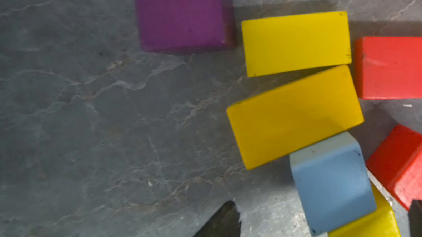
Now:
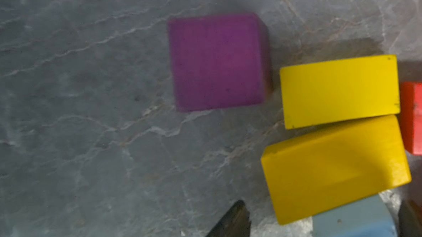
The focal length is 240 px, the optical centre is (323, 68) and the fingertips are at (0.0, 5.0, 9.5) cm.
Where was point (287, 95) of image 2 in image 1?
[249, 46]
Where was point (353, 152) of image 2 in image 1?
[312, 98]
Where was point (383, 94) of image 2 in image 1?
[336, 46]
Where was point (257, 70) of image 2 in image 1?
[219, 13]
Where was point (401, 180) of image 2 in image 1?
[356, 121]
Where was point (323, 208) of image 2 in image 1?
[287, 151]
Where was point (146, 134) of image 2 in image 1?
[112, 88]
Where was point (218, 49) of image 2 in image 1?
out of view
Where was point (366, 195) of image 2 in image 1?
[326, 137]
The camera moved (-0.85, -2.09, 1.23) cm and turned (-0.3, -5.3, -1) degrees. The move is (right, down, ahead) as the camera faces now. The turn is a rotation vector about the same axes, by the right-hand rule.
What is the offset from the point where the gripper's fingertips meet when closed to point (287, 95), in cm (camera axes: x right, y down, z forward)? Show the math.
Same point in image 1: (249, 46)
Lens distortion: small
Without the rotation = (249, 46) rotated by (0.3, 5.3, 1) degrees = (273, 44)
Parallax in y = 44 - 95 = -51 px
Pixels from centre = 44 - 68 = -24 px
Depth = (focal length * move down - pixels from centre * move ahead) / parallax = (240 * (-2.09) - (-24) * 1.23) / (-51) = (-501.6 - (-29.52)) / (-51) = -472.08 / (-51) = 9.3 cm
Right of the camera = (x - centre x) * depth / focal length = (287 - 323) * 9.3 / 240 = -1.4 cm
Down from the camera = (y - centre y) * depth / focal length = (95 - 68) * 9.3 / 240 = 1.0 cm
Offset = (right, down, depth) - fingertips = (-1.4, 1.0, 9.3) - (0.0, 5.0, 9.5) = (-1.4, -4.0, -0.2) cm
Would the fingertips close on that exact spot? no
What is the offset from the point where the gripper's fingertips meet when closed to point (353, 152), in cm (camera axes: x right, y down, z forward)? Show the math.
Same point in image 1: (312, 98)
Lens distortion: small
Without the rotation = (312, 98) rotated by (0.3, 5.3, 1) degrees = (334, 97)
Parallax in y = 97 - 152 = -55 px
Pixels from centre = 97 - 68 = 29 px
Depth = (focal length * move down - pixels from centre * move ahead) / parallax = (240 * (-2.09) - 29 * 1.23) / (-55) = (-501.6 - 35.67) / (-55) = -537.27 / (-55) = 9.8 cm
Right of the camera ~ 1.2 cm
Down from the camera ~ 3.2 cm
Offset = (right, down, depth) - fingertips = (1.2, 3.2, 9.8) - (0.0, 5.0, 9.5) = (1.2, -1.8, 0.3) cm
Would the fingertips close on that exact spot? maybe
